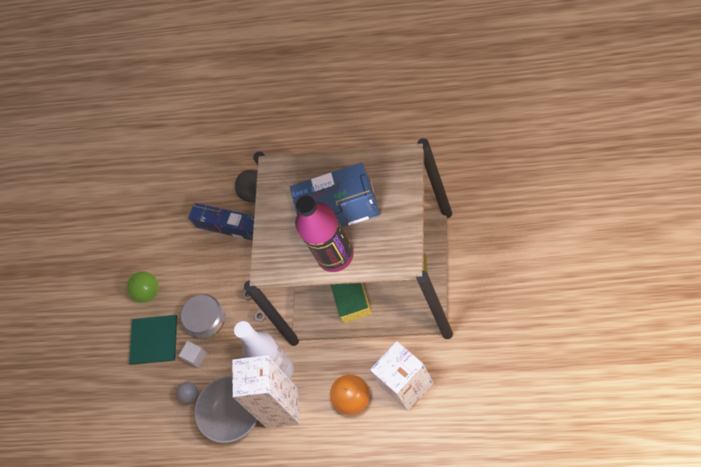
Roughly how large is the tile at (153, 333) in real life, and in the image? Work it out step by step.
Actual size ≈ 9.3 cm
Endpoints: (153, 317), (153, 362)
Size in pixels = 362 − 317 = 45 px
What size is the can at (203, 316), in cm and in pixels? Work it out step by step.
Actual size ≈ 9.0 cm
Endpoints: (187, 300), (218, 331)
Size in pixels = √((218 − 187)² + (331 − 300)²) = 44 px
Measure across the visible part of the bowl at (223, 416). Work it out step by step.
Actual size ≈ 11.8 cm
Endpoints: (206, 386), (237, 439)
Size in pixels = √((237 − 206)² + (439 − 386)²) = 61 px
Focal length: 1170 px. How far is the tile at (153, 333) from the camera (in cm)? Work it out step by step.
Depth = focal length × actual size ÷ size in pixels = 1170 × 9.3 ÷ 45 = 241.8 cm
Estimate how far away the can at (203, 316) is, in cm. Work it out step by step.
Depth = focal length × actual size ÷ size in pixels = 1170 × 9.0 ÷ 44 = 239.3 cm
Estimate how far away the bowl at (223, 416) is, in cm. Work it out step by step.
Depth = focal length × actual size ÷ size in pixels = 1170 × 11.8 ÷ 61 = 226.3 cm
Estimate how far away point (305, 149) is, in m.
2.422
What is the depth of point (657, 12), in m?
2.371
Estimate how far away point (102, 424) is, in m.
2.269
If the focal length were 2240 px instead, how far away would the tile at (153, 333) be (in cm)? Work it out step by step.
Depth = focal length × actual size ÷ size in pixels = 2240 × 9.3 ÷ 45 = 462.9 cm
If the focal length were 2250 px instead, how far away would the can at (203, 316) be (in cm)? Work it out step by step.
Depth = focal length × actual size ÷ size in pixels = 2250 × 9.0 ÷ 44 = 460.2 cm
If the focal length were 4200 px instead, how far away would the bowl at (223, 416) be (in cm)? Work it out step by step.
Depth = focal length × actual size ÷ size in pixels = 4200 × 11.8 ÷ 61 = 812.5 cm
